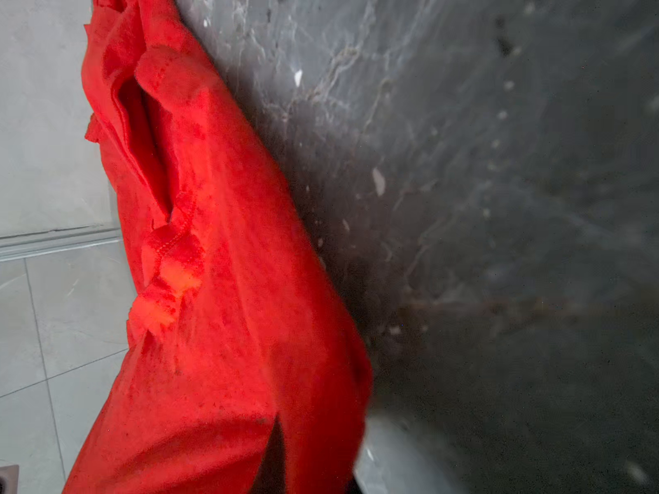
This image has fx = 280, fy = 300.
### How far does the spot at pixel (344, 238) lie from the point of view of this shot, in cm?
9.0 centimeters or so.

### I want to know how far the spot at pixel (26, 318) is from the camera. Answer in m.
Roughly 0.528 meters.

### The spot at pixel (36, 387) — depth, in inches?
It's about 19.4 inches away.

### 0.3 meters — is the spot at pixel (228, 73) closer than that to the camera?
Yes.

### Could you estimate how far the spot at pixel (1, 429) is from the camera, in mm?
Around 447 millimeters.

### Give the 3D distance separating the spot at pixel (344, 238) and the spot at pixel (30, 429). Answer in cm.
Just about 74.2 centimeters.

